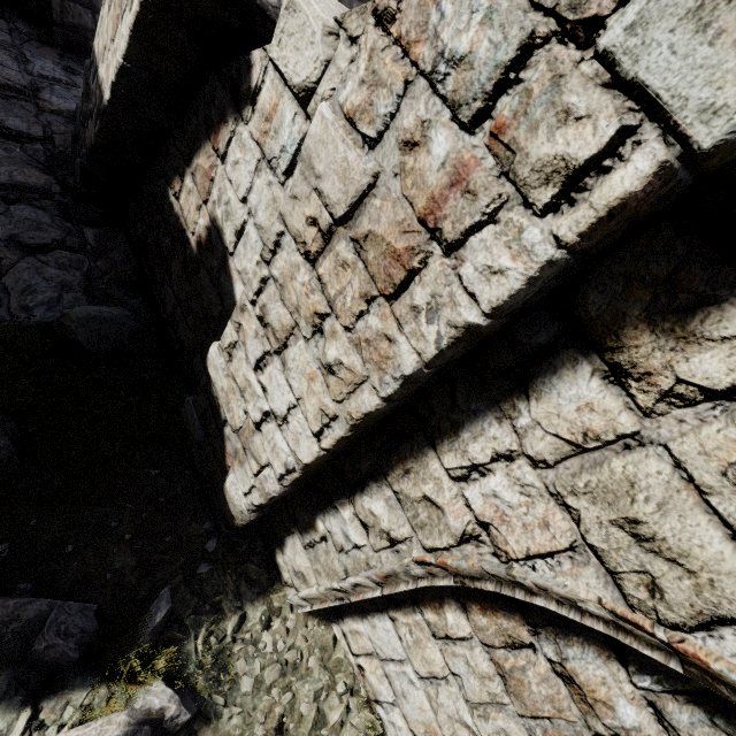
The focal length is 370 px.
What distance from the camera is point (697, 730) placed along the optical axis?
1605mm

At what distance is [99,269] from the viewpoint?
4.98 meters

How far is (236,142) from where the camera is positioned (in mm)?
2953

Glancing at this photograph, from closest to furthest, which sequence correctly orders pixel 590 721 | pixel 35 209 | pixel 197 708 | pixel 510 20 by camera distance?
1. pixel 510 20
2. pixel 590 721
3. pixel 197 708
4. pixel 35 209

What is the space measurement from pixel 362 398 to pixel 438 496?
74cm

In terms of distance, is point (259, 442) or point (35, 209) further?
point (35, 209)

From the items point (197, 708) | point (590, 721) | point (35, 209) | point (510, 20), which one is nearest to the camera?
point (510, 20)

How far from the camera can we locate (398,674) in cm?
302

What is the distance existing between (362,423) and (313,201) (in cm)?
119

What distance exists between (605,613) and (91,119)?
6.27 meters

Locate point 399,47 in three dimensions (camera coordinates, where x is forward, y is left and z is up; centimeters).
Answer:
(141, -12, 123)

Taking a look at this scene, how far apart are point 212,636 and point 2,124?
7.38m

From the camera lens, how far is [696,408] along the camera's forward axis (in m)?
1.23

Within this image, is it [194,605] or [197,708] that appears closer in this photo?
[197,708]

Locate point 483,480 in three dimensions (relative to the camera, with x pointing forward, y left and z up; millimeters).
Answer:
(1856, -583, -566)

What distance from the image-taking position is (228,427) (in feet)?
10.3

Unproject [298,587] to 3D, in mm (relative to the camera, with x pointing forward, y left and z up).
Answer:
(3438, 650, -2046)

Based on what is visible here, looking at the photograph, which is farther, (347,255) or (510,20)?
(347,255)

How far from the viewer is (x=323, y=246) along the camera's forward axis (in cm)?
191

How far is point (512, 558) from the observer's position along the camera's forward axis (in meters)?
1.81

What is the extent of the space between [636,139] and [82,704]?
4.11 m

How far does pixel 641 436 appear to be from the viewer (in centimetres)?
136

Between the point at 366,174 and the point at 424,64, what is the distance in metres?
0.43
